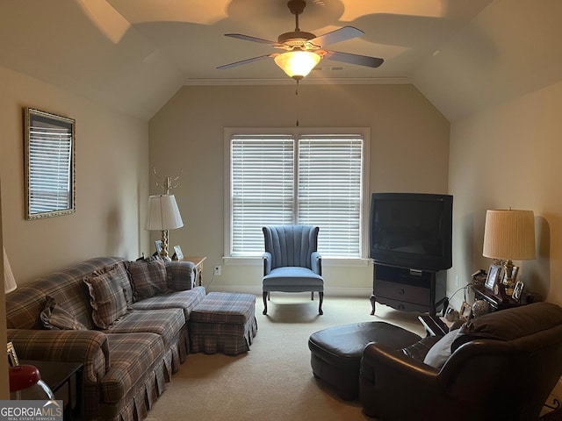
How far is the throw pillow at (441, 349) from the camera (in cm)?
226.4
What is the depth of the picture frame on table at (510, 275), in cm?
325.8
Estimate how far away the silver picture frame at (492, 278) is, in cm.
343.8
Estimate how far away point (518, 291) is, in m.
3.131
